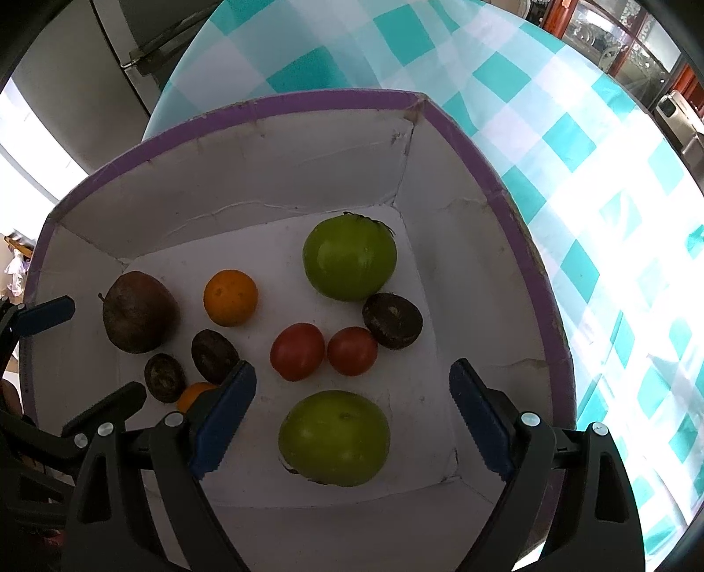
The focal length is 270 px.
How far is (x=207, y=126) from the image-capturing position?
125 mm

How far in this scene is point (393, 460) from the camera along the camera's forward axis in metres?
0.172

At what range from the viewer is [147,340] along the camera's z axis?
0.155 m

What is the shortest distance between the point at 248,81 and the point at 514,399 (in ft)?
0.938

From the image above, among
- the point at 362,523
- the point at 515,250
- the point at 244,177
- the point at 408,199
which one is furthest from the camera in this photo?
the point at 408,199

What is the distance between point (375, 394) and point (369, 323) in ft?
0.184

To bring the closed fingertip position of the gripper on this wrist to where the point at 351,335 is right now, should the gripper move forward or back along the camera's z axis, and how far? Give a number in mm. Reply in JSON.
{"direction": "forward", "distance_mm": 41}

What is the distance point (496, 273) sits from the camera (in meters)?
0.123

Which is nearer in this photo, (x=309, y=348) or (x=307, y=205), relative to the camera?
(x=309, y=348)

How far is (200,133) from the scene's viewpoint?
0.127 meters

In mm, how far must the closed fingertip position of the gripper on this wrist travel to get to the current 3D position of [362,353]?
37

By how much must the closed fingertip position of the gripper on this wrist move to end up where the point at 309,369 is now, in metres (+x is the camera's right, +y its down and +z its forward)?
(-0.029, 0.012, 0.040)

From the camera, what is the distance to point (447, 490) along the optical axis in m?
0.152

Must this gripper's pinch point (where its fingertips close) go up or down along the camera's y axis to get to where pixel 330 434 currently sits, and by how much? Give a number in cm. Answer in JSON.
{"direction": "down", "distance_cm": 3.7}

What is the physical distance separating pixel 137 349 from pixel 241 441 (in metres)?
0.107

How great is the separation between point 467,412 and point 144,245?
0.285 metres

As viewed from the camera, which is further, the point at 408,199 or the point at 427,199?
the point at 408,199

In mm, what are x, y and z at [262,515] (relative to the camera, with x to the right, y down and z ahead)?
(-71, 173, 151)

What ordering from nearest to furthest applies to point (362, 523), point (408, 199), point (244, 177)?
point (362, 523) < point (244, 177) < point (408, 199)

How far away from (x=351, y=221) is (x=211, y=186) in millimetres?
110

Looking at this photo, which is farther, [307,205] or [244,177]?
[307,205]

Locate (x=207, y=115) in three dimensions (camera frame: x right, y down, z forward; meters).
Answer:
(-0.087, -0.106, 0.119)

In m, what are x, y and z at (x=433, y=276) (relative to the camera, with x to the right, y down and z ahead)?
(0.058, -0.012, 0.192)

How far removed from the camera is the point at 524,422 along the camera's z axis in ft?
0.218

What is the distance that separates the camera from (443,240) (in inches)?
6.66

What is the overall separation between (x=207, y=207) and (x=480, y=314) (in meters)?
0.213

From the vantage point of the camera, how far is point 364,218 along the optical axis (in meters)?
0.170
